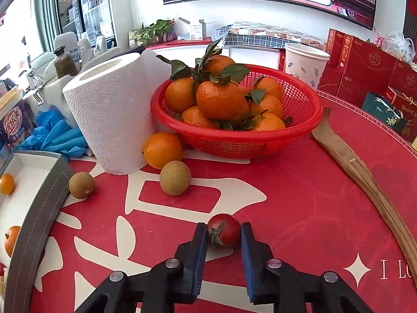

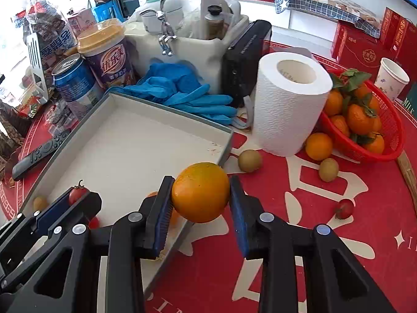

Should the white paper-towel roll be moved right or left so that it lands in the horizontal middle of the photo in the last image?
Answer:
left
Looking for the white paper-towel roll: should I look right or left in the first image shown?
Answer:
left
